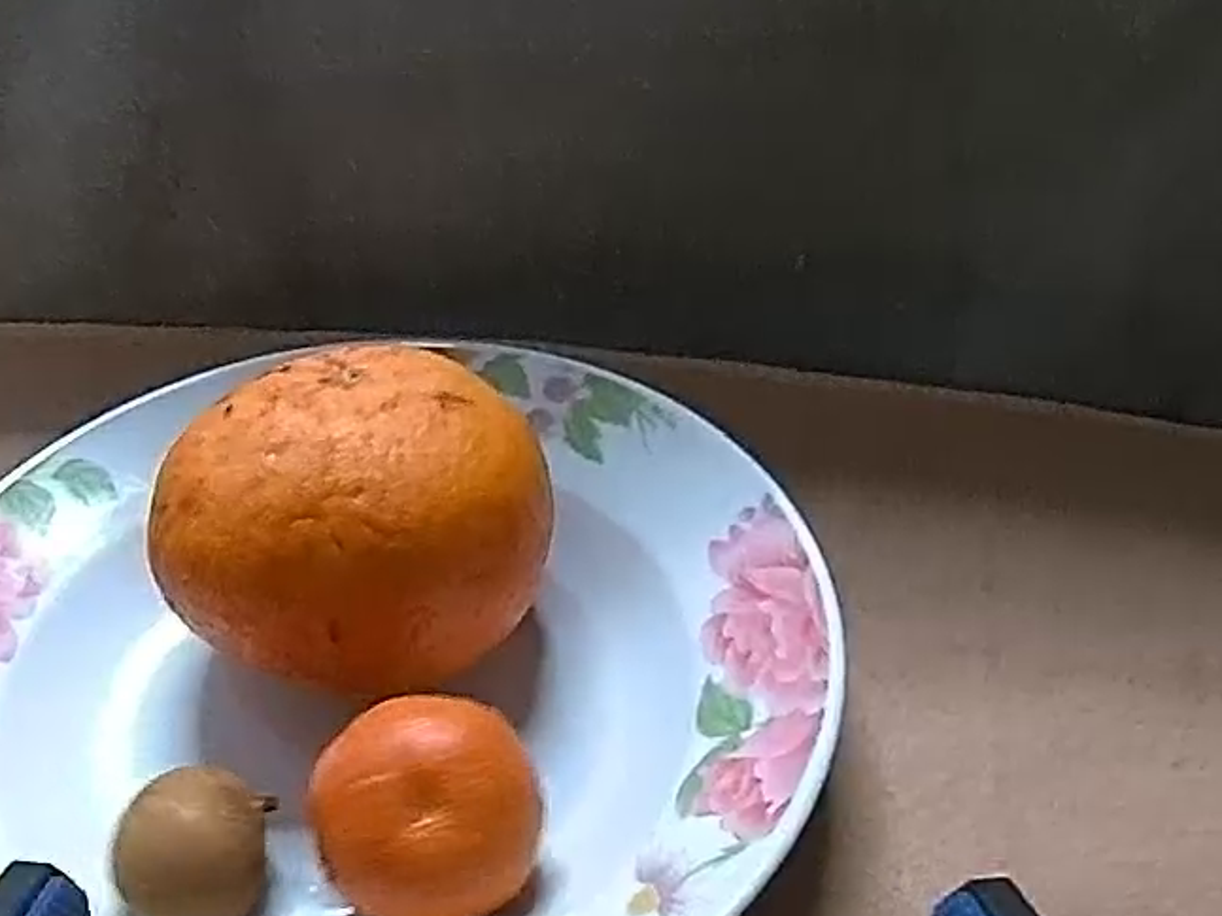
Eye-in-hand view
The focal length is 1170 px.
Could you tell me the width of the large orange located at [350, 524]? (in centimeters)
6.8
